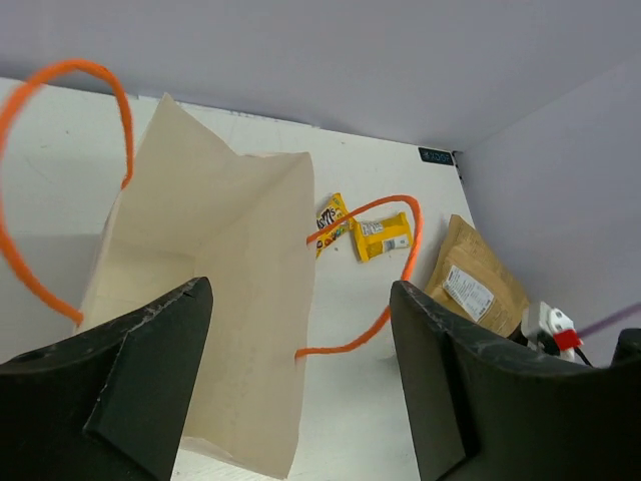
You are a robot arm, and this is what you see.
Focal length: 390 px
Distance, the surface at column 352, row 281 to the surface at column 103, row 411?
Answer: 54.8 cm
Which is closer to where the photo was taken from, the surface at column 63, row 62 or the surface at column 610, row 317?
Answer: the surface at column 63, row 62
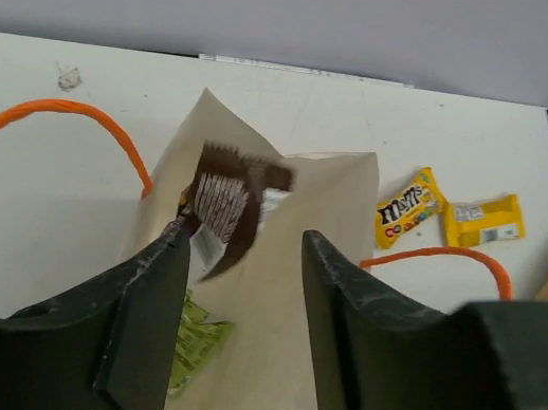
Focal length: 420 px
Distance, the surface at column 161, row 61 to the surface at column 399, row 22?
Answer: 28.9 cm
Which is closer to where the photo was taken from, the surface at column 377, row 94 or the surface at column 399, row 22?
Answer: the surface at column 399, row 22
